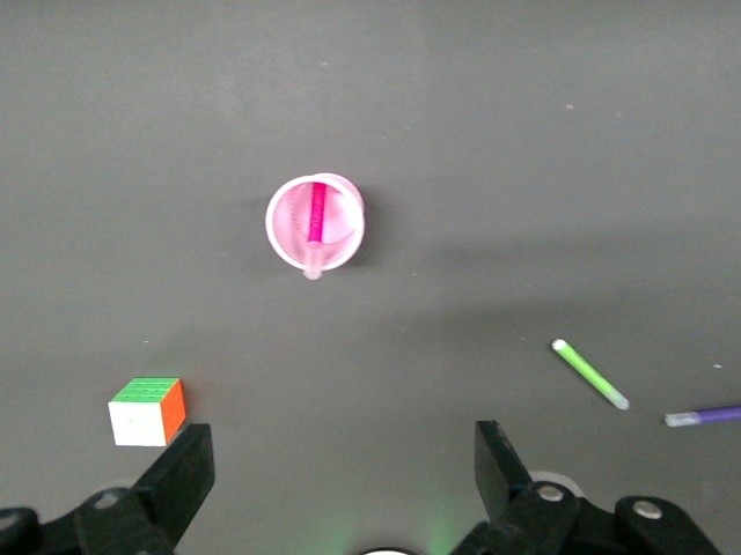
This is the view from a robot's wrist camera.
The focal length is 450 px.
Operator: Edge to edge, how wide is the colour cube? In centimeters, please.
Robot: 9.0 cm
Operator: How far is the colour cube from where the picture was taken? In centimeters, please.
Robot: 52.3 cm
